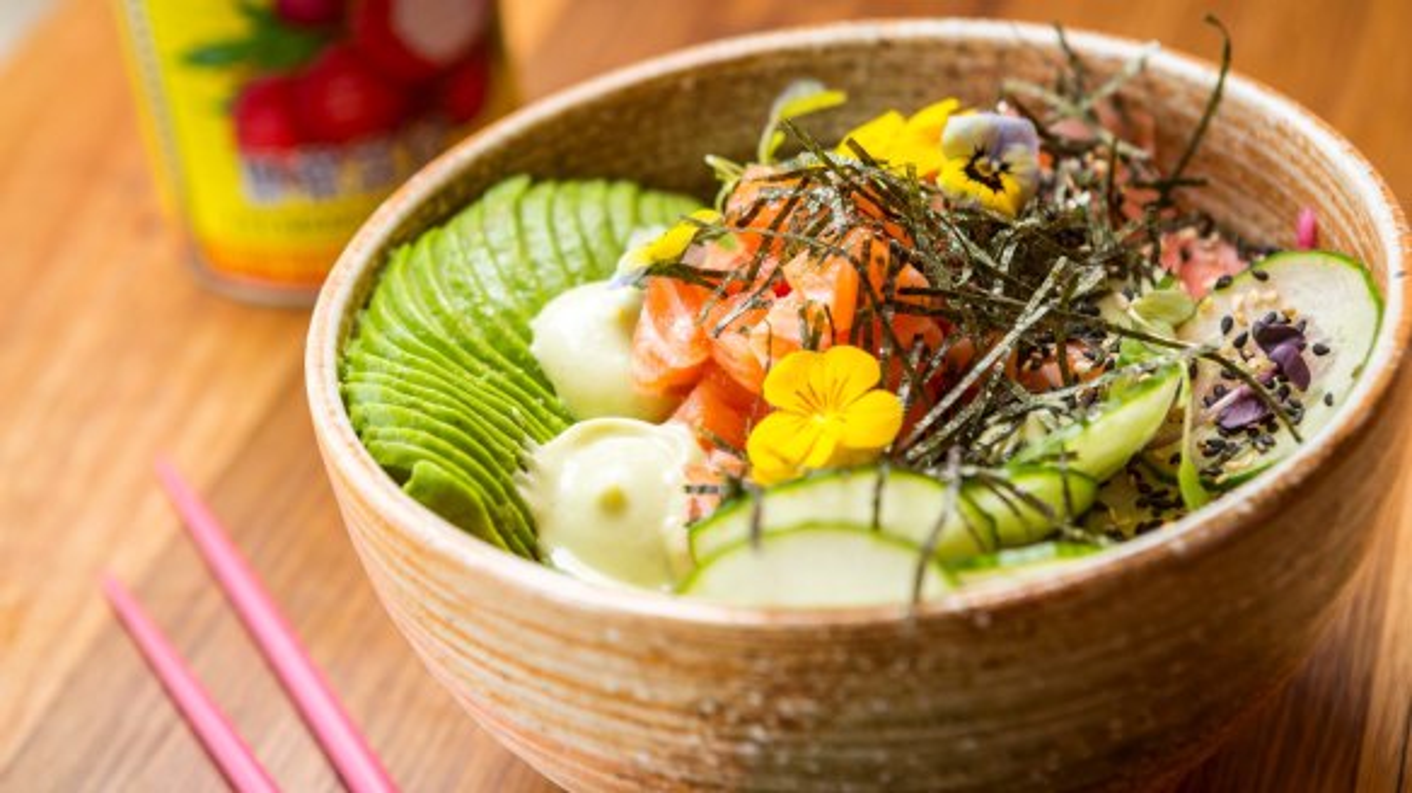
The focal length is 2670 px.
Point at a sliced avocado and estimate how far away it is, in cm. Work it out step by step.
Position in the image: (477, 346)
Endpoints: (414, 496), (545, 187)
Size in pixels = sqrt((545 - 414)^2 + (496 - 187)^2) = 336 px
Physical size ≈ 5.2 cm
Distance from the camera = focal length * physical size / size in pixels = 2670 * 5.2 / 336 = 41.3 cm
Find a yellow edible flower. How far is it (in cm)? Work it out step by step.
Position in the image: (823, 414)
Endpoints: (750, 458), (881, 371)
Size in pixels = sqrt((881 - 750)^2 + (458 - 371)^2) = 157 px
Physical size ≈ 2.2 cm
Distance from the camera = focal length * physical size / size in pixels = 2670 * 2.2 / 157 = 37.4 cm
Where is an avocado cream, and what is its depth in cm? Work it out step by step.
Position in the image: (612, 501)
Endpoints: (571, 426), (663, 588)
Size in pixels = sqrt((663 - 571)^2 + (588 - 426)^2) = 186 px
Physical size ≈ 2.7 cm
Distance from the camera = focal length * physical size / size in pixels = 2670 * 2.7 / 186 = 38.8 cm
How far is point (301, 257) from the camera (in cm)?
53.7
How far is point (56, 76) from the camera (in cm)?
62.1
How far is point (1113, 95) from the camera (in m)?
0.448
